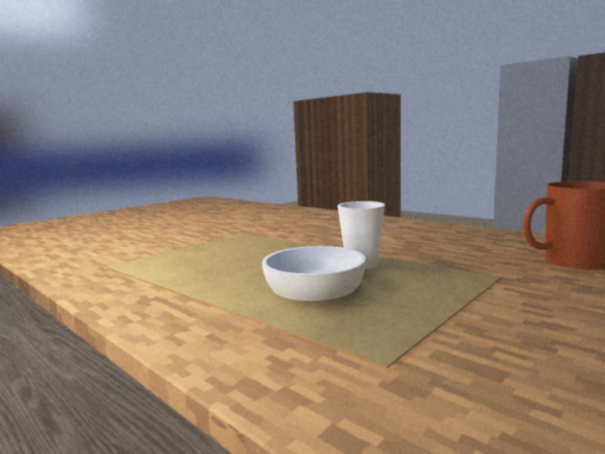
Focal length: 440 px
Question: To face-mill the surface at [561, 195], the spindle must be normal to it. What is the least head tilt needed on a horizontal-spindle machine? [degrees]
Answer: 2

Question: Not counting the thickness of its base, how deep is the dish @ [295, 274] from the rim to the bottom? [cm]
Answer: 3.2

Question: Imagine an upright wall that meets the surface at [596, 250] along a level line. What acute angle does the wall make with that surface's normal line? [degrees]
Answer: 88

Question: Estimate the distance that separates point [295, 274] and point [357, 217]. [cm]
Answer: 15.2

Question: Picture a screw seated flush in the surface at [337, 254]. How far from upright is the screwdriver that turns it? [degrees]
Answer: 82

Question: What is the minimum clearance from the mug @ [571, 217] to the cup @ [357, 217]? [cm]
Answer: 19.6

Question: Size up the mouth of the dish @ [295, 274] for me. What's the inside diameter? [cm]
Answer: 12.5

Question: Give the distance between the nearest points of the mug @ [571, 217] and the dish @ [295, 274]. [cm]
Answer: 23.9

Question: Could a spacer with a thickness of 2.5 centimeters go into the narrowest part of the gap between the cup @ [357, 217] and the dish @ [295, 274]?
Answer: no

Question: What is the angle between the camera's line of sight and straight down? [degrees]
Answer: 78

